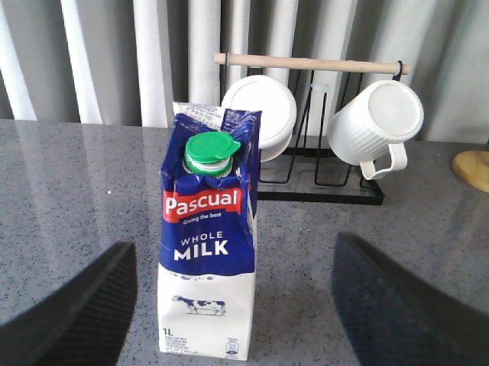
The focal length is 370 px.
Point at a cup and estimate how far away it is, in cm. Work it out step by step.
Location: (372, 127)
Edge pixels: (345, 162), (418, 99)
Span in the image = sqrt((418 - 345)^2 + (162 - 99)^2) = 96 px
Actual span: about 11.5 cm
Distance from the camera = focal length * actual span / span in the image = 370 * 11.5 / 96 = 44.3 cm
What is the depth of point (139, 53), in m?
0.598
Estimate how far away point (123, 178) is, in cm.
52.9
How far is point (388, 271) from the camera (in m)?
0.086
